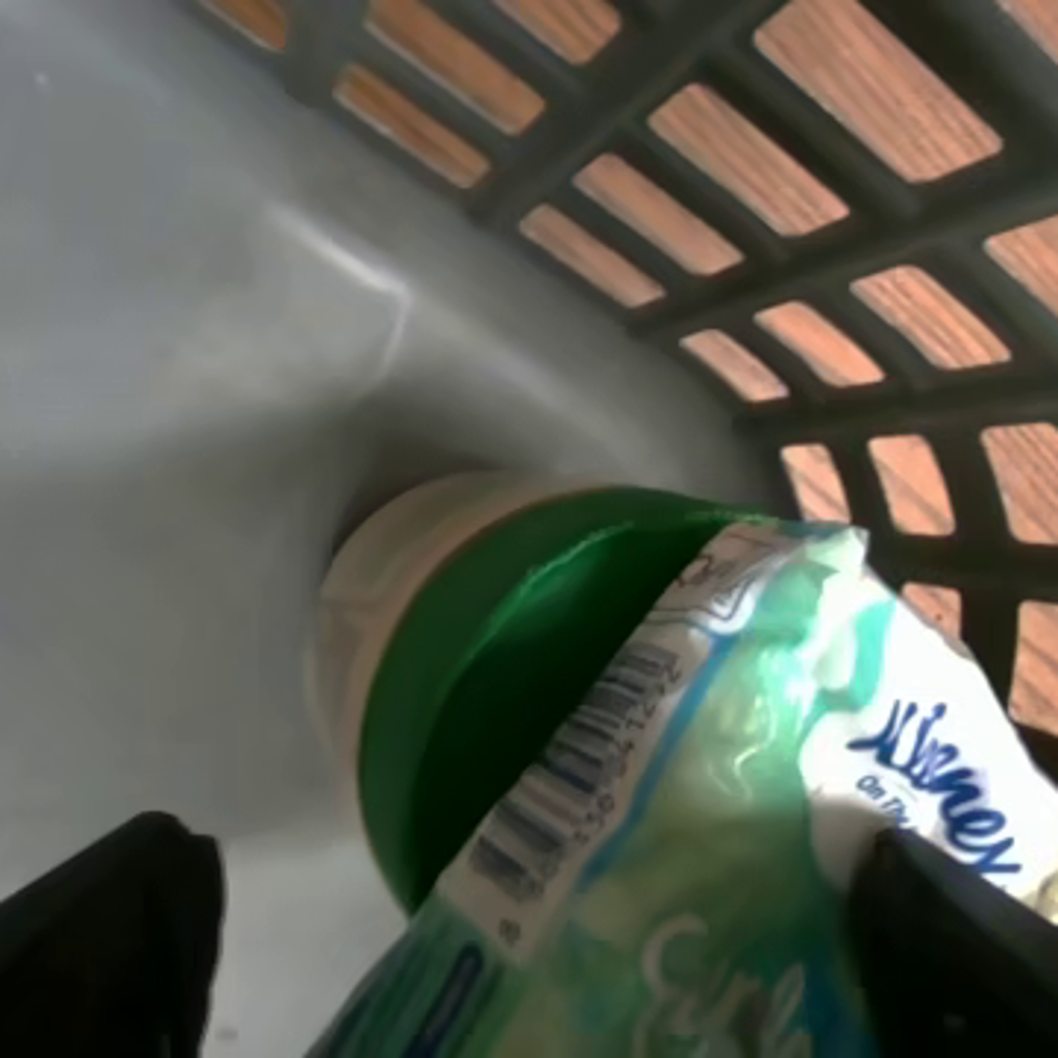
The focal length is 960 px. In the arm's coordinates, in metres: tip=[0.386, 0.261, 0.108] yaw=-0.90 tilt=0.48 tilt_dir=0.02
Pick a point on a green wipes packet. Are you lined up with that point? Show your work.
Green wipes packet: pixel (786, 724)
Where the gripper would land: (514, 869)
Gap right in the picture ≈ 0.015 m
Gap up in the picture ≈ 0.021 m
Picture right, in the arm's axes = (cos(yaw), sin(yaw)) = (cos(-0.90), sin(-0.90)) = (0.622, -0.783)
Picture up, in the arm's axes = (-sin(yaw), cos(yaw)) = (0.783, 0.622)
Move = gap right * picture right + gap up * picture up = 0.015 * (0.622, -0.783) + 0.021 * (0.783, 0.622) = (0.026, 0.001) m
Goal = tip + move = (0.386, 0.261) + (0.026, 0.001) = (0.412, 0.262) m
Length of the move = sqrt(0.026^2 + 0.001^2) = 0.026 m
Lined up (within 0.02 m)? 0.026 >= 0.02, so no
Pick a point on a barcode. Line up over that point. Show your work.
Barcode: pixel (551, 818)
Where the gripper would land: (514, 869)
Gap right in the picture ≈ -0.003 m
Gap up in the picture ≈ 0.012 m
Picture right, in the arm's axes = (cos(yaw), sin(yaw)) = (cos(-0.90), sin(-0.90)) = (0.622, -0.783)
Picture up, in the arm's axes = (-sin(yaw), cos(yaw)) = (0.783, 0.622)
Move = gap right * picture right + gap up * picture up = -0.003 * (0.622, -0.783) + 0.012 * (0.783, 0.622) = (0.008, 0.010) m
Goal = tip + move = (0.386, 0.261) + (0.008, 0.010) = (0.394, 0.271) m
Length of the move = sqrt(0.008^2 + 0.010^2) = 0.013 m
Lined up before moving (within 0.02 m)? 0.013 < 0.02, so yes
